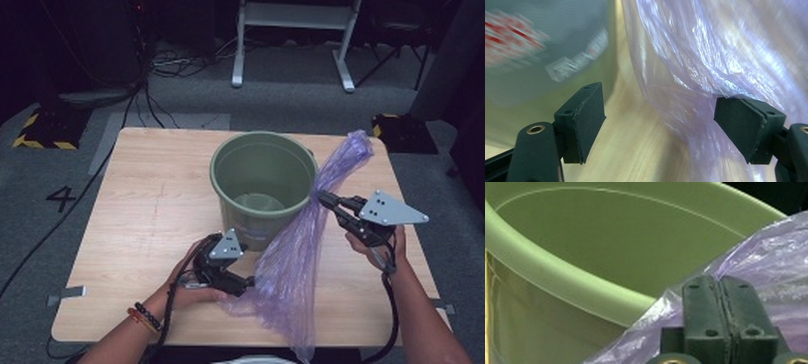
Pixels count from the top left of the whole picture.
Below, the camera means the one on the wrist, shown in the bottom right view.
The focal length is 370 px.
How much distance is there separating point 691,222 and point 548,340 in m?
0.20

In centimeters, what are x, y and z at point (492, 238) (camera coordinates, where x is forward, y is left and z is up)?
(14.0, 5.5, 1.2)

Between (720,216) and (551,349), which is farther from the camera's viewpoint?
(720,216)

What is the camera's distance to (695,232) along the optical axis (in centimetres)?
32.2

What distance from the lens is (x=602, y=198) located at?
0.30 metres

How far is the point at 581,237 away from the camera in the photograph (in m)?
0.30

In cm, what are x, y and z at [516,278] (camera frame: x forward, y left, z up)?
(15.5, 5.2, -0.2)

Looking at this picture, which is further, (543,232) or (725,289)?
(543,232)

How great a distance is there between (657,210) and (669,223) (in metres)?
0.02

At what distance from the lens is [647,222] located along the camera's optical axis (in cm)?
31.9

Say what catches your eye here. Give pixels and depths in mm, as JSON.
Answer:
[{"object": "green bucket", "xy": [602, 233], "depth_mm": 309}]

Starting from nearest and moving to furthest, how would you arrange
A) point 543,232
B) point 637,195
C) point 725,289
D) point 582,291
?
1. point 725,289
2. point 582,291
3. point 543,232
4. point 637,195

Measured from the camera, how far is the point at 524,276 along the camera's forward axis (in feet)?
0.44

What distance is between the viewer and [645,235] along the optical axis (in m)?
0.32

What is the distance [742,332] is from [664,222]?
0.824 feet

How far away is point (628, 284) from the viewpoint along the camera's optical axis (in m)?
0.33

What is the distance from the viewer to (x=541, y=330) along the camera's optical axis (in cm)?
15.8

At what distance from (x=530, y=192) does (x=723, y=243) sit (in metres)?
0.16
